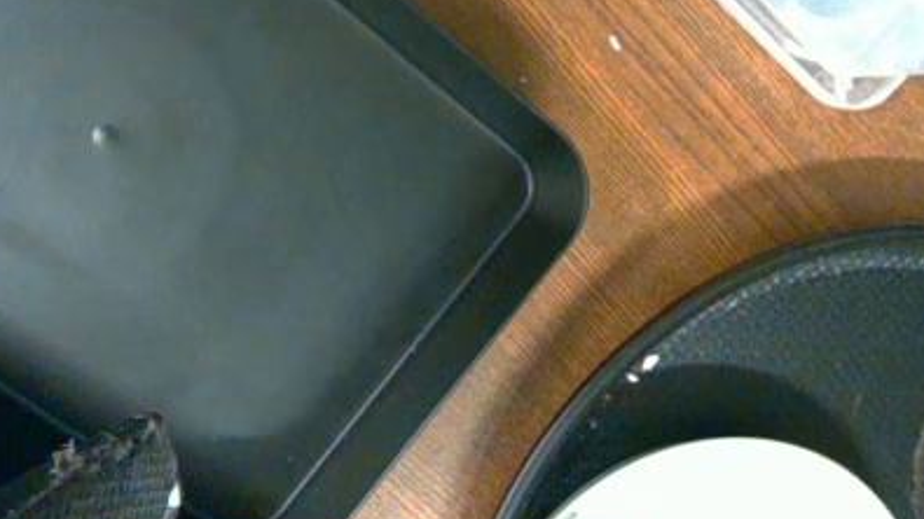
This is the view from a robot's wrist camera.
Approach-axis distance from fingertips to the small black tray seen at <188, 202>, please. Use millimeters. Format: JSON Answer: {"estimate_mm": 154}
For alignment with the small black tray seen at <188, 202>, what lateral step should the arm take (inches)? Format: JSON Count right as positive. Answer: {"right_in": -4.8}
